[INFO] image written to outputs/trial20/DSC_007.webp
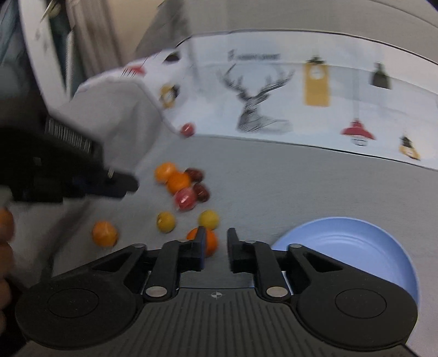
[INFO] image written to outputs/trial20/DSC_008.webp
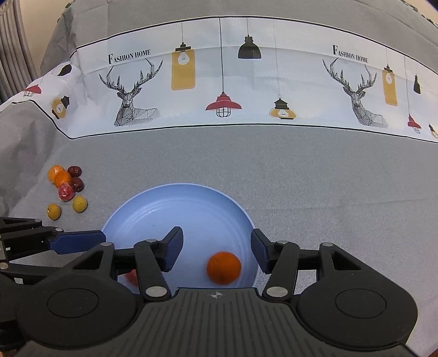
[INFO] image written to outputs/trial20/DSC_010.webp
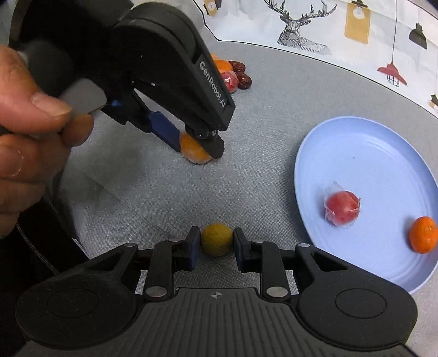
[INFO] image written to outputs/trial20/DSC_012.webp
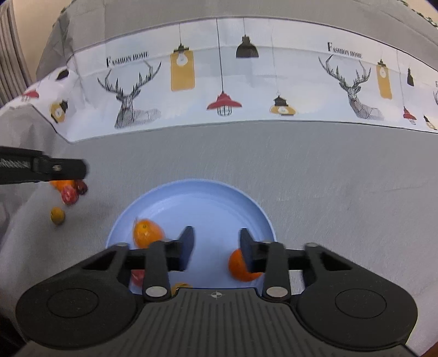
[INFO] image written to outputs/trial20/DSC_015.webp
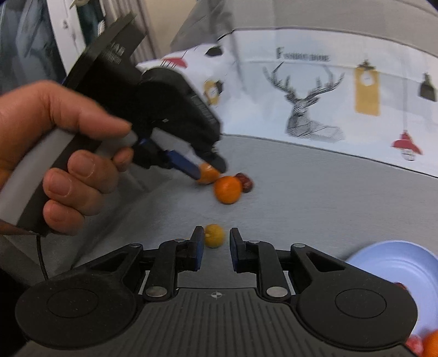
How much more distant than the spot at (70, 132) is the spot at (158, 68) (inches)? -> 1.1
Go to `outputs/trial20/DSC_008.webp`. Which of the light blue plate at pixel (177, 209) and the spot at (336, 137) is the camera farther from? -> spot at (336, 137)
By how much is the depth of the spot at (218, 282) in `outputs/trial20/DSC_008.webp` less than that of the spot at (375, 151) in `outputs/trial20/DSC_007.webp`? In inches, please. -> 5.2
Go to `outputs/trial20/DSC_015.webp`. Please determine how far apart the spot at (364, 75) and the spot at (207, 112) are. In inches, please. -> 16.4
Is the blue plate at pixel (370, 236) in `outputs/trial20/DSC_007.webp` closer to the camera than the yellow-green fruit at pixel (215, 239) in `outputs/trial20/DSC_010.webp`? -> no
